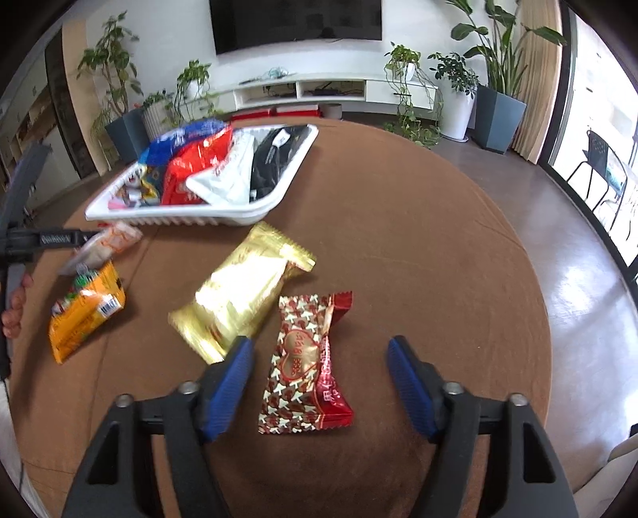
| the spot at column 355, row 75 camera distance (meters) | 1.348 |
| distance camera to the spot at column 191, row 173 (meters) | 0.184 |
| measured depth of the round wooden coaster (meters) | Not in the image |
